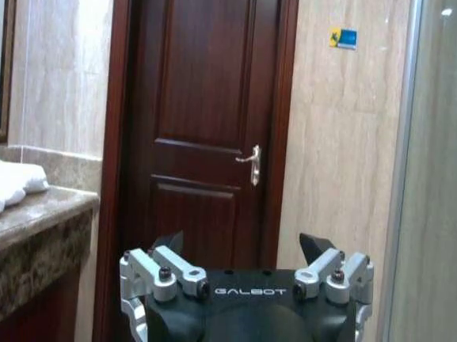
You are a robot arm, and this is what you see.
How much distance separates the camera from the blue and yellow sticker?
It's 118.5 cm away.
